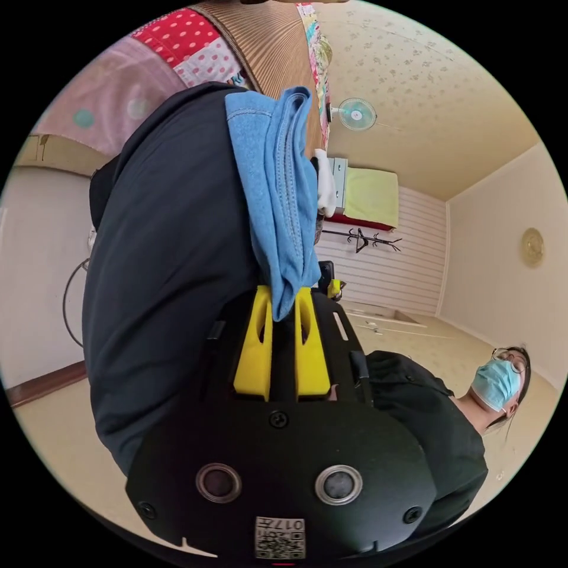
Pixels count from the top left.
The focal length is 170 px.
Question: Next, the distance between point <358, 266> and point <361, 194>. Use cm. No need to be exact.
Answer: 119 cm

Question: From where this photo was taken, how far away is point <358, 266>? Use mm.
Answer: 2719 mm

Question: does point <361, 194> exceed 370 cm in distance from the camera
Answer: Nope

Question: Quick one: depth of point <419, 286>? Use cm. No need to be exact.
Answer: 252 cm

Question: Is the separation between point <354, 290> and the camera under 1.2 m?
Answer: Nope

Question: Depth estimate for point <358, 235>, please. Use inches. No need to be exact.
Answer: 95 in

